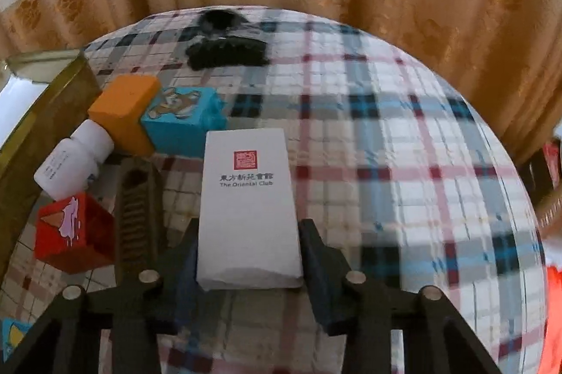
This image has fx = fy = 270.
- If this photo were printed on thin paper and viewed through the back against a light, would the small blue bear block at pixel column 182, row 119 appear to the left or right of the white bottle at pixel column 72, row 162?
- Left.
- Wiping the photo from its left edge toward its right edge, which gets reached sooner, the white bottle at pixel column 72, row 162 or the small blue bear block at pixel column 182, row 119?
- The white bottle.
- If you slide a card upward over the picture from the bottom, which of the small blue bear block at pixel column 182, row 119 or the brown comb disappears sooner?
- The brown comb.
